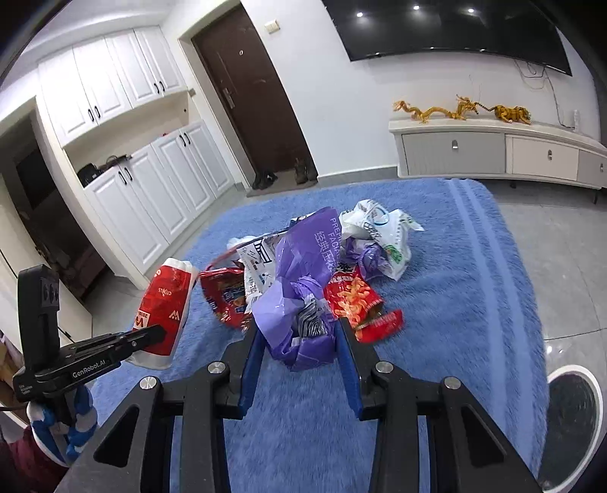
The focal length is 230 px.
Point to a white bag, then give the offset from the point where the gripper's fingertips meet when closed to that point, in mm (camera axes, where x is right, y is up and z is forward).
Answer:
[383, 235], offset (83, 65, 95)

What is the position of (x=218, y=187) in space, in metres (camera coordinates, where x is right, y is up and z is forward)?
(-0.834, 0.788, 2.208)

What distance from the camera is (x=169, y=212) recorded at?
1.715 meters

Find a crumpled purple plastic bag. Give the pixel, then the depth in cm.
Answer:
(300, 281), 12.4 cm

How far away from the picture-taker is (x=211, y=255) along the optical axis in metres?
0.423

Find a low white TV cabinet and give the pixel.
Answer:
(493, 152)

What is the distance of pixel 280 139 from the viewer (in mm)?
2093

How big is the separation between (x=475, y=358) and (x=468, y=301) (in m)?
0.057

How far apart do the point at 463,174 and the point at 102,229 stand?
226.0 cm

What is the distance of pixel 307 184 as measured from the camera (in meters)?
1.795

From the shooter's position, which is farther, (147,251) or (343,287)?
(147,251)

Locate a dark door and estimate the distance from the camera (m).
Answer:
[250,95], 1.821 m

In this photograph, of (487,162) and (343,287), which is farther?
(487,162)

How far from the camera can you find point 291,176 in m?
2.088

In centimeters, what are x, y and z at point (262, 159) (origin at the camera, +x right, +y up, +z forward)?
(-40.9, 114.5, 234.2)

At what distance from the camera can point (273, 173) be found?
235.7cm

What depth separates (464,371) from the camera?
0.434 ft

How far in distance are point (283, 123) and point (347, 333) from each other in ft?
7.628

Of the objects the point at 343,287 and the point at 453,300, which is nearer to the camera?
the point at 453,300

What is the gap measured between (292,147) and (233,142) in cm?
63.3

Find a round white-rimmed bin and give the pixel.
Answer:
[573, 421]

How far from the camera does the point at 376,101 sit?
107.8 cm
